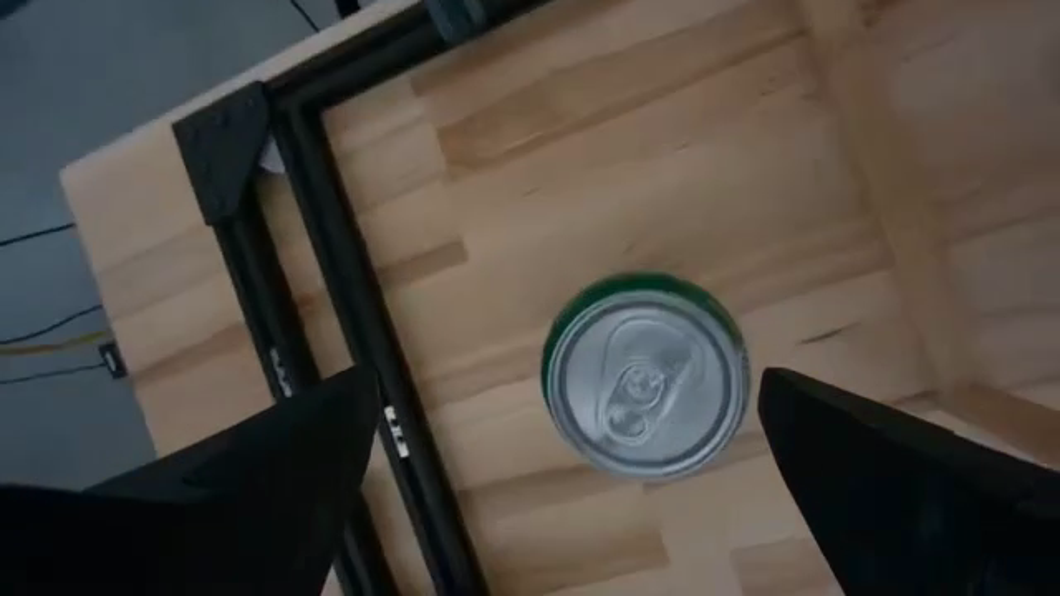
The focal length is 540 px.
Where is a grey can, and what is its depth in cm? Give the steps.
Position in the image: (646, 378)
Edges: (645, 273), (645, 479)
Span in pixels = 479 − 273 = 206 px
Physical span ≈ 5.9 cm
Distance = focal length × physical span / span in pixels = 540 × 5.9 / 206 = 15.5 cm
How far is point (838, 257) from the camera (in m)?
0.25
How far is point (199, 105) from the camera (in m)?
0.30
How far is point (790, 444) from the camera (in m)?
0.10
